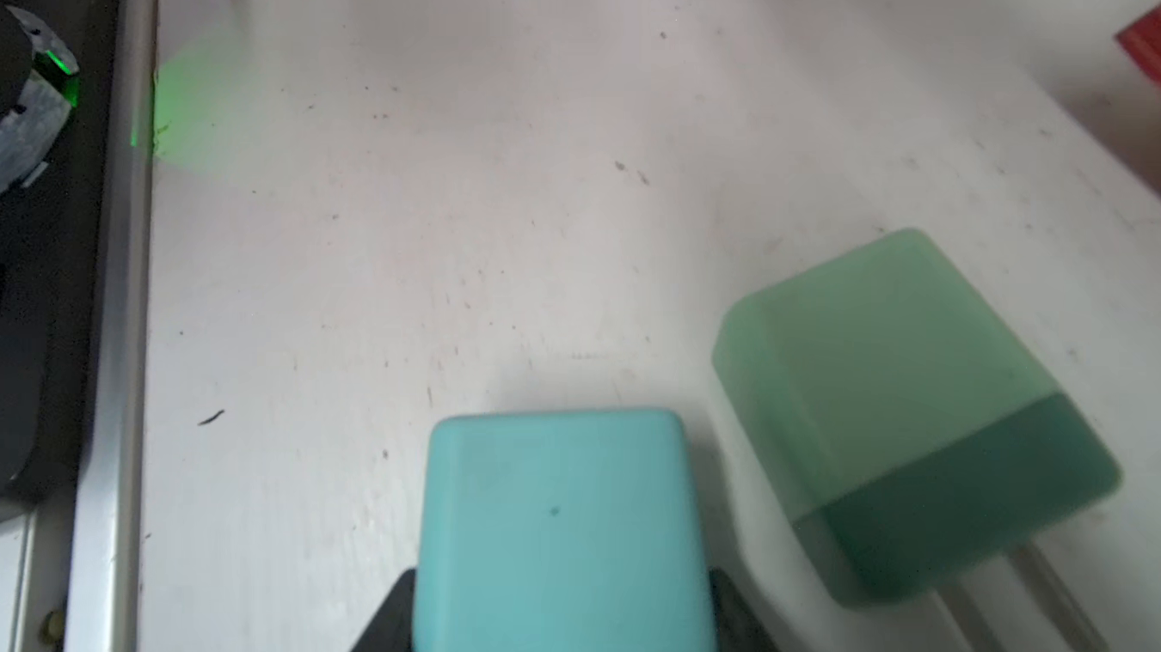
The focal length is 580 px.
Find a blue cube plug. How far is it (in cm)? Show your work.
Position in the image: (559, 545)
Endpoints: (414, 609), (711, 599)
Apparent size = √((711 − 414)² + (609 − 599)²) = 297 px
Actual size ≈ 4.0 cm
Depth = focal length × actual size ÷ apparent size = 580 × 4.0 ÷ 297 = 7.8 cm
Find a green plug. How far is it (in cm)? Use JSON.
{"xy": [906, 421], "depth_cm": 8.3}
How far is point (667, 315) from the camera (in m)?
0.123
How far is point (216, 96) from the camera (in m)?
0.165
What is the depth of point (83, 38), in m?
0.163
